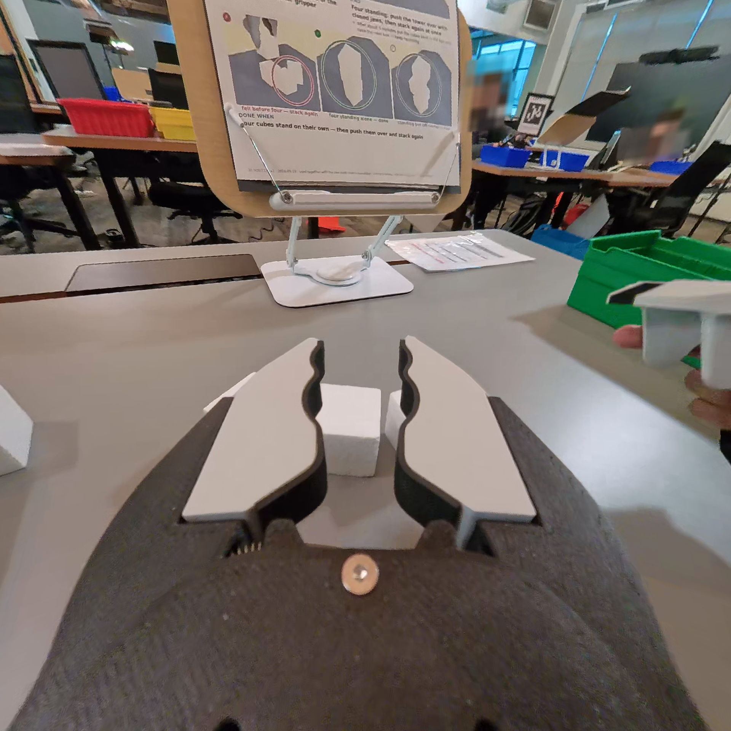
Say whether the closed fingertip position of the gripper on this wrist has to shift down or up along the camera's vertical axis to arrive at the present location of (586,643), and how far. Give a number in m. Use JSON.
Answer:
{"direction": "down", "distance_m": 0.048}

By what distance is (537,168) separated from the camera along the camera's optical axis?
228.4 cm

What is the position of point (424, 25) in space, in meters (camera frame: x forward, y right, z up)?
(0.355, 0.068, 0.394)

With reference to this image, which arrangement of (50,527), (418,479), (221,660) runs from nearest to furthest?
(221,660)
(418,479)
(50,527)

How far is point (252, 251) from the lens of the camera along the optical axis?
582mm

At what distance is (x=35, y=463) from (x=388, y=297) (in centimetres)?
41.4

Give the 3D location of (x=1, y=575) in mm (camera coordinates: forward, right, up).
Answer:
(169, -200, -116)

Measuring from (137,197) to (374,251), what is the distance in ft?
13.325

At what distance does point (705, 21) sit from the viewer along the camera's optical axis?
455.0 centimetres

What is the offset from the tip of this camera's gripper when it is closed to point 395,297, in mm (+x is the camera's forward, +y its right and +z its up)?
(337, 48, 97)

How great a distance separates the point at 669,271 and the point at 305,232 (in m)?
3.039

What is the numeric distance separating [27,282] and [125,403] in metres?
0.326

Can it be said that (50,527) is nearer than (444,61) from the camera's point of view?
Yes

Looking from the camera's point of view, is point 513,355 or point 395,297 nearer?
point 513,355

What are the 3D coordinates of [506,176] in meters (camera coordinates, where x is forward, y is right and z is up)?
(2.157, 0.989, 1.329)

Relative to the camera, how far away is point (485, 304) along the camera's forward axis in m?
0.485

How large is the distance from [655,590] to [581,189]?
3149 mm

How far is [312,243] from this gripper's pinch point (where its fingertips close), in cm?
56.4

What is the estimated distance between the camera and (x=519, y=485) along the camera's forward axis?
6.8 cm

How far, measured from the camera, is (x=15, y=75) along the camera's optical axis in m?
1.790

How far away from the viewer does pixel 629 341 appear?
0.229 m

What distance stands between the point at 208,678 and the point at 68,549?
0.220 meters

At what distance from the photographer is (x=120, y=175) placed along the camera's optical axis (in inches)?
56.74

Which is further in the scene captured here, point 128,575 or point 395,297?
point 395,297

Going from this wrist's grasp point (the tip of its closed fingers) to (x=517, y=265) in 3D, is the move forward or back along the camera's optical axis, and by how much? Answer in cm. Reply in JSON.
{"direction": "forward", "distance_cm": 49.8}

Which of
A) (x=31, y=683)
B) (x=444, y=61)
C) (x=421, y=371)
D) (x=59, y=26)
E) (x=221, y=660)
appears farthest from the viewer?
(x=59, y=26)

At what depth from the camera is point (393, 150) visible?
0.368 metres
